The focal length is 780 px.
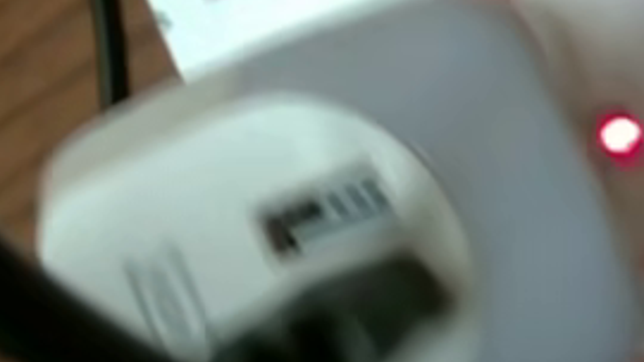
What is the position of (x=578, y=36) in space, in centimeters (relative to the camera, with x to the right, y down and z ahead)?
(3.0, -1.7, 9.7)

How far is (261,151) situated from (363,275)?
0.66 inches

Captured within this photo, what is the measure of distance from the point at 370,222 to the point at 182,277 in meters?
0.02

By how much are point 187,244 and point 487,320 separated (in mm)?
31

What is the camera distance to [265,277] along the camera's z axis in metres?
0.08

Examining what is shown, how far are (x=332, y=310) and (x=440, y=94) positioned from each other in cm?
2.5

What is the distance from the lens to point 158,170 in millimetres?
82

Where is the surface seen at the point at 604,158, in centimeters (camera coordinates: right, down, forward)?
(3.3, -0.3, 9.8)

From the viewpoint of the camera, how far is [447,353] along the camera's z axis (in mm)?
72

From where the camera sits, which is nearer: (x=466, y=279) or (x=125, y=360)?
(x=125, y=360)

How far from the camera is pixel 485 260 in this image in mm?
70

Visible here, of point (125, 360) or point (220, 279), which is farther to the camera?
point (220, 279)

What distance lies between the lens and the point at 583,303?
7.2 centimetres

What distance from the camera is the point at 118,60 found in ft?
0.49

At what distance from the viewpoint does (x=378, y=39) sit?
0.08 meters

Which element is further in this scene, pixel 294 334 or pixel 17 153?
pixel 17 153

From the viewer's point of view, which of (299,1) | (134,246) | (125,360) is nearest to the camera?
(125,360)

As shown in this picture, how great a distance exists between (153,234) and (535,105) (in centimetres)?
4.1

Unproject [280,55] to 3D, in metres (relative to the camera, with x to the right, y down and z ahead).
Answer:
(-0.005, -0.013, 0.081)

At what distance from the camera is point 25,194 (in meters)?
0.17

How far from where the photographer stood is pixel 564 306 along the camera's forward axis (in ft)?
0.23

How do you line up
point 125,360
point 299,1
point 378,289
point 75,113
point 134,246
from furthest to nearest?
point 75,113, point 299,1, point 134,246, point 378,289, point 125,360
